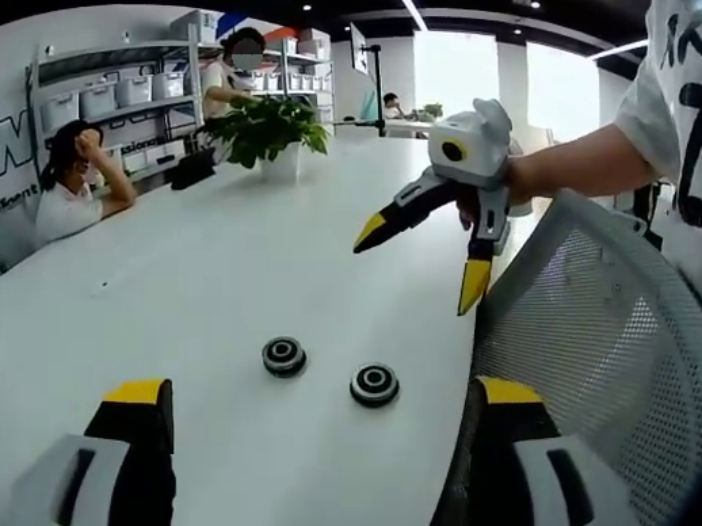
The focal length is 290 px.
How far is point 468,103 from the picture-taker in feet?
13.972

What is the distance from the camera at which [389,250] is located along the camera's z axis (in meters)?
0.485

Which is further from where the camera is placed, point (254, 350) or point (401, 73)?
point (401, 73)

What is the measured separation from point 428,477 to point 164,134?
3.204m

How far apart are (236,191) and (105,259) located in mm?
464

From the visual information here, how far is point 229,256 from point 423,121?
3861 millimetres

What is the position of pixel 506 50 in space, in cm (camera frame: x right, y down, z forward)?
(287.6, -374.8, 353.6)

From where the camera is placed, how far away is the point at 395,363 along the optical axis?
0.924 feet

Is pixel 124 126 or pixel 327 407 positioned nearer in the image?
pixel 327 407

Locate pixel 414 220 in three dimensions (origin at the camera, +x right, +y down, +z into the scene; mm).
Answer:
(66, -44, 292)

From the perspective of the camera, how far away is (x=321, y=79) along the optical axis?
372.0 cm

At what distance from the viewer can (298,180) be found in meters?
0.887

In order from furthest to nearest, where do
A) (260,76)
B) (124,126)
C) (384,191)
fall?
(260,76), (124,126), (384,191)

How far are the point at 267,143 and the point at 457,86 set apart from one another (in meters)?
4.905

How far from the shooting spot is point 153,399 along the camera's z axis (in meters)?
0.075

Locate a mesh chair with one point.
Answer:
(598, 330)

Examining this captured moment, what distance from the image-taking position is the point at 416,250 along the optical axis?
0.483 meters

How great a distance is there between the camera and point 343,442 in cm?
20.8
